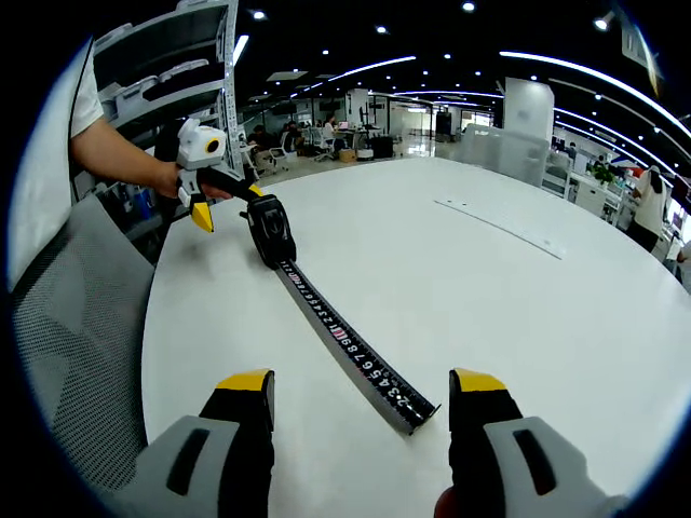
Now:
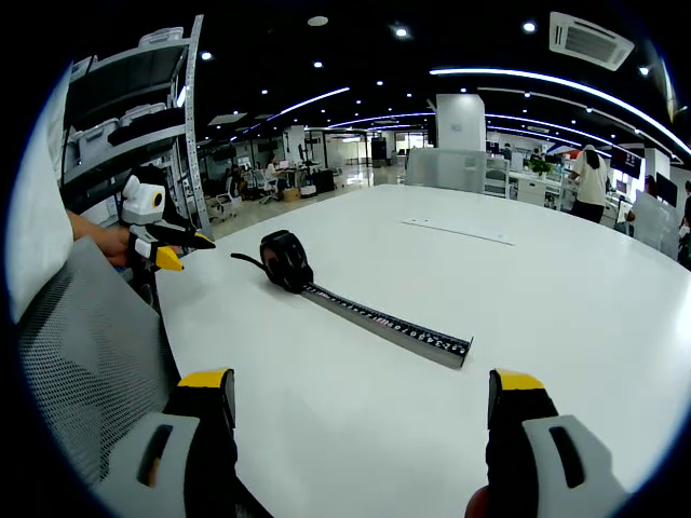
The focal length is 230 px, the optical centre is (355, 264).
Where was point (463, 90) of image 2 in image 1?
[534, 77]
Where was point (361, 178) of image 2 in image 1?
[422, 150]
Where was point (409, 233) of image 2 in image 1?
[439, 216]
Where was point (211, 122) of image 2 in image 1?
[269, 78]
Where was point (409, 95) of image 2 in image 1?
[478, 73]
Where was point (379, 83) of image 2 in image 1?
[447, 56]
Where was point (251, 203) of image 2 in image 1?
[305, 159]
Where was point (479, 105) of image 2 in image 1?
[549, 96]
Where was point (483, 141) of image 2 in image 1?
[549, 135]
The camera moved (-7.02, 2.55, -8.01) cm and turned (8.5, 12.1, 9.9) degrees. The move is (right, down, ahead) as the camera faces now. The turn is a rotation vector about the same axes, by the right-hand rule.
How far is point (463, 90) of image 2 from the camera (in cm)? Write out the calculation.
Match in image 1: (534, 77)
Lens distortion: too large to triangulate
Depth ≈ 389.6 cm
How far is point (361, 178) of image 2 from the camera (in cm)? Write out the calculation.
Match in image 1: (422, 150)
Lens distortion: too large to triangulate
Depth ≈ 506.8 cm
